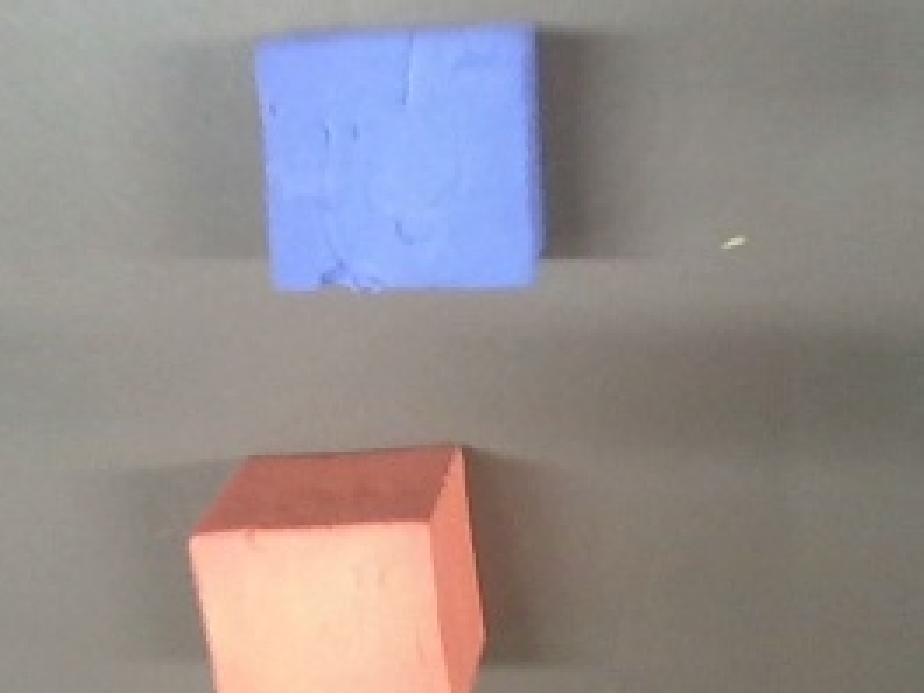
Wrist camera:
- Estimate the purple-blue cube's real width, not how big it looks in the image.
- 62 millimetres.
- From where this photo was taken, how far away is the purple-blue cube?
- 308 millimetres.
- Give an estimate of the distance between the orange block at (334,561) and the purple-blue cube at (397,131).
- 109 millimetres.
